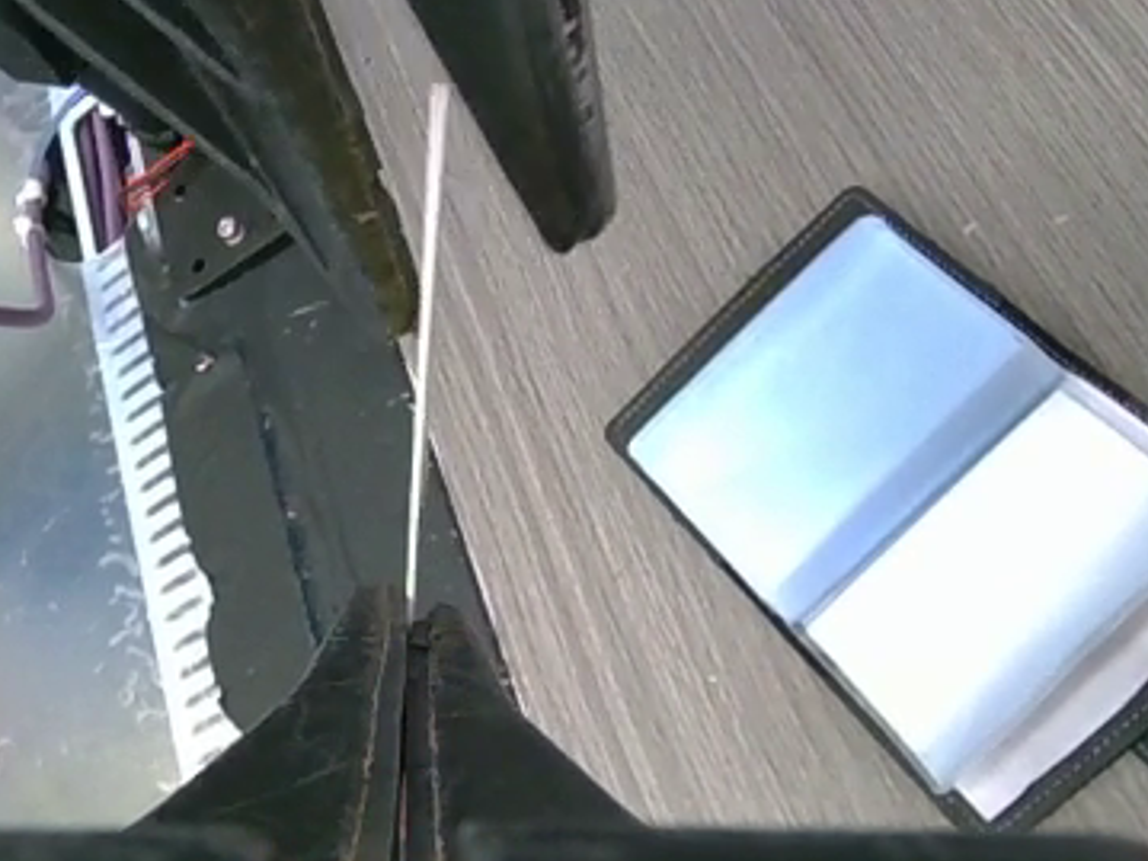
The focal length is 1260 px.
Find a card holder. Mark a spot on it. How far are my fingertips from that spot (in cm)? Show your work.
Where the fingertips would meet: pixel (406, 618), depth ≈ 14.9 cm
Card holder: pixel (1012, 564), depth ≈ 30.8 cm
Ahead = object depth − fingertip depth = 30.8 − 14.9 = 15.9 cm
Right of the fingertips ≈ 14.7 cm
Down from the fingertips ≈ 0.6 cm
Total distance = √(ahead² + right² + down²) = √(15.9² + 14.7² + 0.6²) = 21.7 cm
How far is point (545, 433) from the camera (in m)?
0.397
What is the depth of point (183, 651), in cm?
44.7
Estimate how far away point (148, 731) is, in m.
0.445
